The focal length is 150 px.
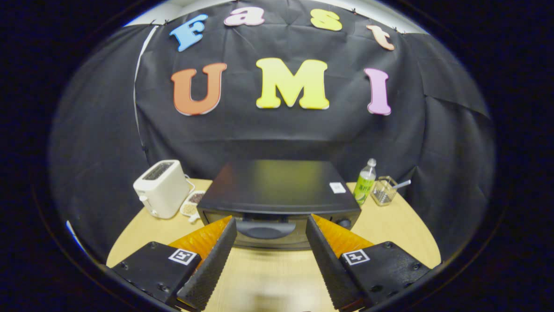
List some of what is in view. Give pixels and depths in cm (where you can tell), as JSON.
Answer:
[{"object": "pale utensil", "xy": [401, 184], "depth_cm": 41.2}, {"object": "round pale wooden table", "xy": [400, 227]}]

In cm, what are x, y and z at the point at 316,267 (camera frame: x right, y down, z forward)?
(10.0, 30.8, 26.9)

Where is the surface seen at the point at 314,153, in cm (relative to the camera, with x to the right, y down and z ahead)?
(18.5, -1.6, 73.8)

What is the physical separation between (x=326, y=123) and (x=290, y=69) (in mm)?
356

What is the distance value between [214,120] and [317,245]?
2.396ft

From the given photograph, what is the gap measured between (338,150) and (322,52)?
61.4 centimetres

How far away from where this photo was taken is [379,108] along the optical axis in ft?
2.17

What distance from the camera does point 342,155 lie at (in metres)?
0.74

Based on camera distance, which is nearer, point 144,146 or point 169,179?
point 169,179

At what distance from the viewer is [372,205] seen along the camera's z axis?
0.47 m

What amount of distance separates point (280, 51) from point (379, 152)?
32.34 inches

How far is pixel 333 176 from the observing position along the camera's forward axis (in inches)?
14.05

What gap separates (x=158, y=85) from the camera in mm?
591

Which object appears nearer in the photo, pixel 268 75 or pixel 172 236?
pixel 172 236

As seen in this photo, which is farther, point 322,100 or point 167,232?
point 322,100

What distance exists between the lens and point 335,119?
693 mm

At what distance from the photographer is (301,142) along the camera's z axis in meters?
0.72

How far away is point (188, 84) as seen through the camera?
2.027 ft
